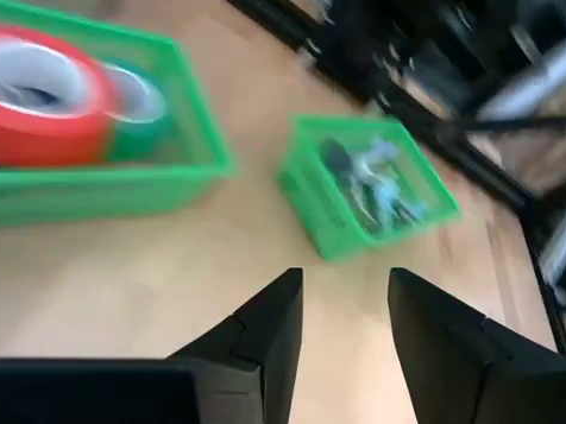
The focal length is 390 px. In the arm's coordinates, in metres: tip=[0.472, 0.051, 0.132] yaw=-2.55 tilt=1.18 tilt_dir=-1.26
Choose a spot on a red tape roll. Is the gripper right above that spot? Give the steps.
Red tape roll: pixel (21, 96)
Spot straight below the gripper: (178, 409)
Offset right in the picture ≈ -0.113 m
Offset up in the picture ≈ 0.082 m
Picture right, in the arm's axes = (cos(yaw), sin(yaw)) = (cos(-2.55), sin(-2.55)) = (-0.830, -0.558)
Picture up, in the arm's axes = (-sin(yaw), cos(yaw)) = (0.558, -0.830)
Move = offset right × picture right + offset up × picture up = -0.113 × (-0.830, -0.558) + 0.082 × (0.558, -0.830) = (0.140, -0.005) m
Target = tip + move = (0.472, 0.051) + (0.140, -0.005) = (0.612, 0.046) m
Distance to move = √(0.140² + (-0.005)²) = 0.140 m
Lined up (within 0.02 m)? 0.140 ≥ 0.02, so no
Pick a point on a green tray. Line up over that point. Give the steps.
Green tray: pixel (193, 178)
Spot straight below the gripper: (178, 409)
Offset right in the picture ≈ -0.035 m (measured parallel to the ground, though from here the point appears right of the landing spot)
Offset up in the picture ≈ 0.101 m
Picture right, in the arm's axes = (cos(yaw), sin(yaw)) = (cos(-2.55), sin(-2.55)) = (-0.830, -0.558)
Picture up, in the arm's axes = (-sin(yaw), cos(yaw)) = (0.558, -0.830)
Move = offset right × picture right + offset up × picture up = -0.035 × (-0.830, -0.558) + 0.101 × (0.558, -0.830) = (0.085, -0.064) m
Target = tip + move = (0.472, 0.051) + (0.085, -0.064) = (0.557, -0.013) m
Distance to move = √(0.085² + (-0.064)²) = 0.106 m
Already lined up (within 0.02 m)? 0.106 ≥ 0.02, so no
